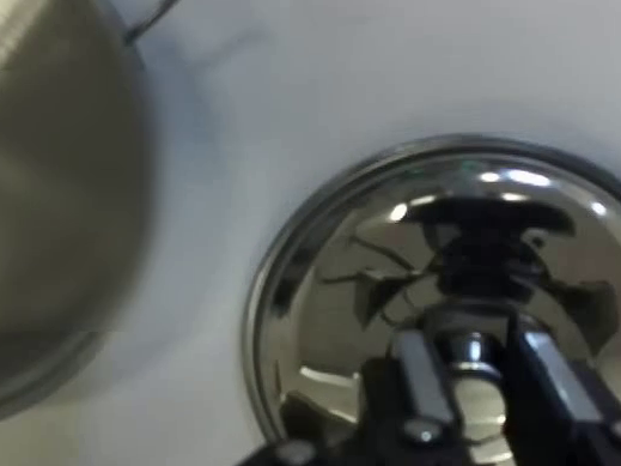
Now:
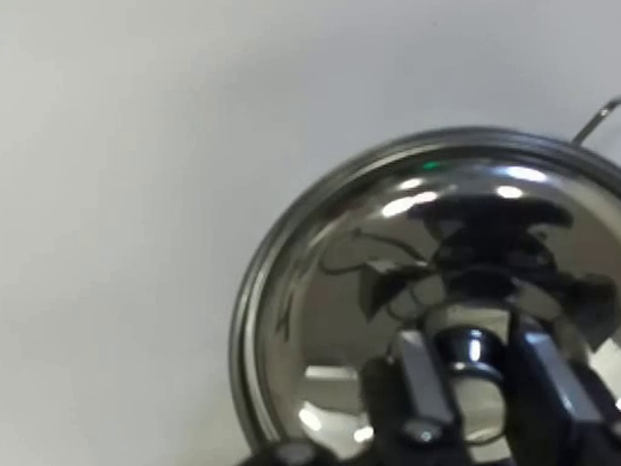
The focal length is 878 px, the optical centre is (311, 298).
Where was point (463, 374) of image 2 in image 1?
moved
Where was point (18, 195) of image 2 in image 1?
out of view
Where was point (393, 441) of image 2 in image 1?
on the gripper
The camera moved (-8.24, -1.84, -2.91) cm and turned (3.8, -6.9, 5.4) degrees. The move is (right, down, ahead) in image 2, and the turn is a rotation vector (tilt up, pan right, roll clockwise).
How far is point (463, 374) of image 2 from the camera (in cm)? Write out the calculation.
Match in image 1: it moved, so can't triangulate
Depth by eye ~ 17.2 cm
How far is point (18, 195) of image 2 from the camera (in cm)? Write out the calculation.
Match in image 1: out of view, so can't triangulate
Depth by eye ~ 22.8 cm
